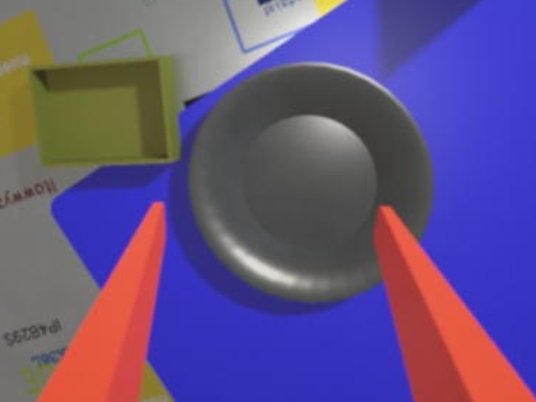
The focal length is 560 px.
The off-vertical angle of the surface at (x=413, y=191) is 75°.
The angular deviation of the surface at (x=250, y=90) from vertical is 75°.
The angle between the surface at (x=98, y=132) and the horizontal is 0°.
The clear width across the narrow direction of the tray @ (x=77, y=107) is 70 millimetres.
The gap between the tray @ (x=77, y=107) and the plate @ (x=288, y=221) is 10 millimetres.
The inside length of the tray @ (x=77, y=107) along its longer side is 99 millimetres.
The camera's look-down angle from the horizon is 72°.
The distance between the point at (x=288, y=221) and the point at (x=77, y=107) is 183 millimetres.
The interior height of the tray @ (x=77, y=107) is 19 millimetres.
